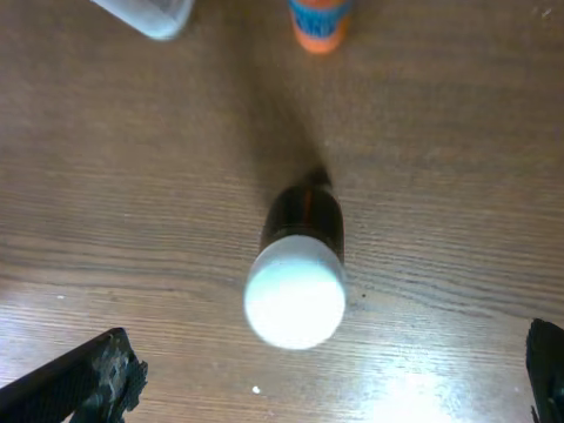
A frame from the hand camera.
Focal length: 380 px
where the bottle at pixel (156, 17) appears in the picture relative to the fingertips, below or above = above
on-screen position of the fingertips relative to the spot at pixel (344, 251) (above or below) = below
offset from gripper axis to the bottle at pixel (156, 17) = left: 75 mm, then up: 80 mm
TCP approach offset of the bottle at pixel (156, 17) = 127 mm
